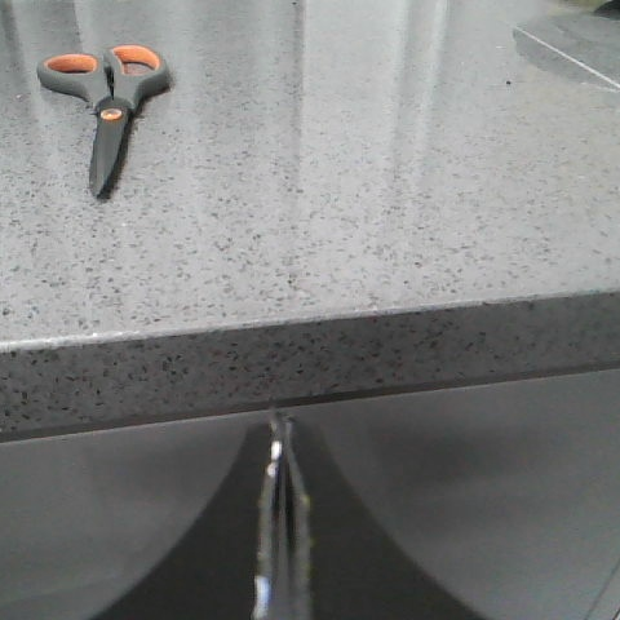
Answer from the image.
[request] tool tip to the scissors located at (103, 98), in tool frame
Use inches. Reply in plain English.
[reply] That's 4 inches left, 2 inches up and 11 inches forward.
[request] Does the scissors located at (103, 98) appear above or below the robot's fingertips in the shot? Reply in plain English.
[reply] In the shot, the scissors located at (103, 98) is above the robot's fingertips.
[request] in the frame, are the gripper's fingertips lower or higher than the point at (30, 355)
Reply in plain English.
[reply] The gripper's fingertips are lower in the frame.
